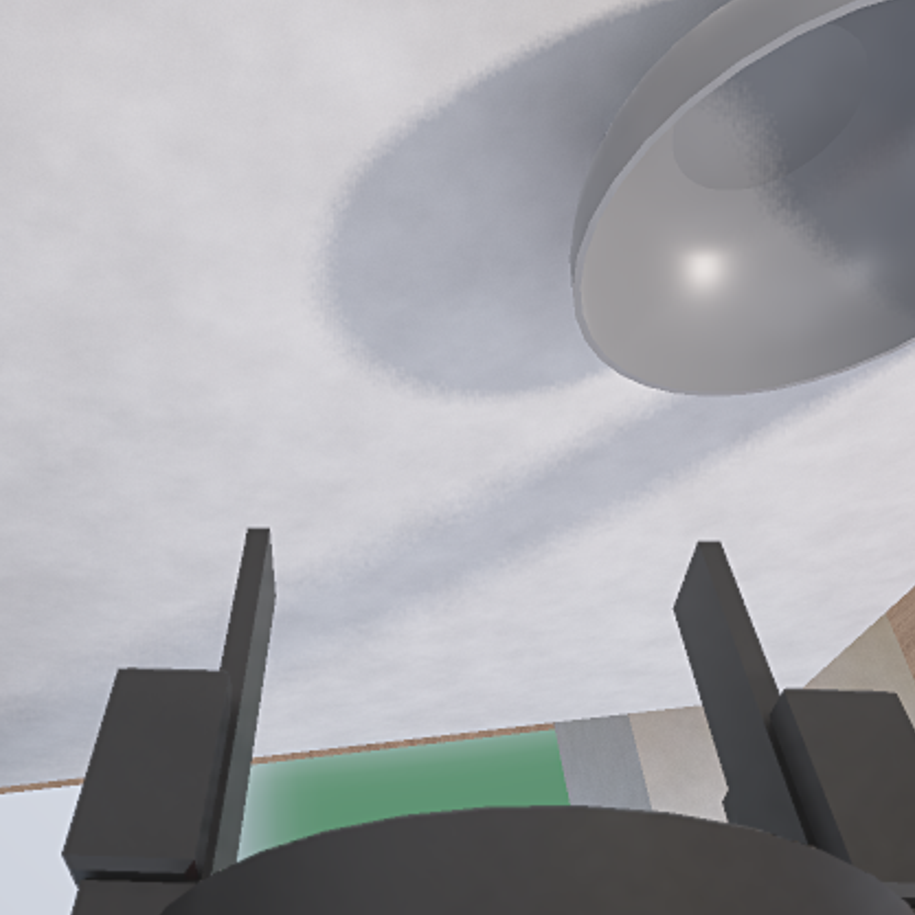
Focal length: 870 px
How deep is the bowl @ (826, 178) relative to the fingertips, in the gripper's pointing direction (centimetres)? around 28.3 cm
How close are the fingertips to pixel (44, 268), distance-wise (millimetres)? around 319 mm
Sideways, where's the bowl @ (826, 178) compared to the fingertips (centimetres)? right by 17.2 cm
